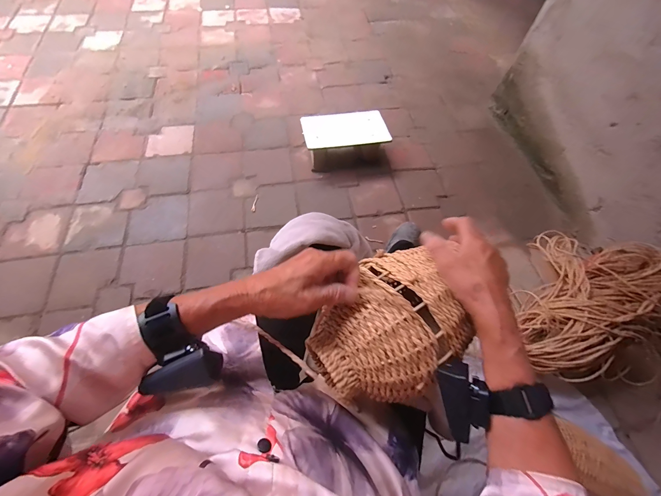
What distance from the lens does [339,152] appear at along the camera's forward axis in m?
1.176

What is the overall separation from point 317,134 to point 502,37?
67.51 inches

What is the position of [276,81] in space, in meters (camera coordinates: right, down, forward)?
(-0.286, -0.874, 1.504)

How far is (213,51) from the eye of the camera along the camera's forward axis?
159.6 centimetres

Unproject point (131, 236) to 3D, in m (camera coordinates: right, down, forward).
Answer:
(-0.700, -0.039, 1.007)

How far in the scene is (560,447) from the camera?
24.6cm

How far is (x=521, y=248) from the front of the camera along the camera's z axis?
1.094 m

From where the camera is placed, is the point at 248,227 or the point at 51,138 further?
the point at 51,138

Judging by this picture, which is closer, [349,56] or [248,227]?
[248,227]

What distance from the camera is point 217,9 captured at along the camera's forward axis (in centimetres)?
181.6

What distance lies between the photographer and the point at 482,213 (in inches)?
46.11

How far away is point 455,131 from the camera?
4.583 feet

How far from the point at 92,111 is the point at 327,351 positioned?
166.0 cm

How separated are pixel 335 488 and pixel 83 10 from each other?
2.687 meters

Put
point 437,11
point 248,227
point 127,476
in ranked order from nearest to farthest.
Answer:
point 127,476 → point 248,227 → point 437,11

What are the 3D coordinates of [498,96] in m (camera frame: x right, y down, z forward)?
(0.848, -0.763, 1.442)

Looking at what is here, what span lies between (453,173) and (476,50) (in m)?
1.117

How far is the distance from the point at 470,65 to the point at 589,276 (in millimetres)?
1487

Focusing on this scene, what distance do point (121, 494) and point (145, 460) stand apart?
22 mm

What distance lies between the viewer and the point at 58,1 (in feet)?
5.801

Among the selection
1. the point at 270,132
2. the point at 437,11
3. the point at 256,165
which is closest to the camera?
the point at 256,165

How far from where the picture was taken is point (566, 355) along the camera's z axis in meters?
0.740

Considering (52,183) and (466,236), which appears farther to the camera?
(52,183)
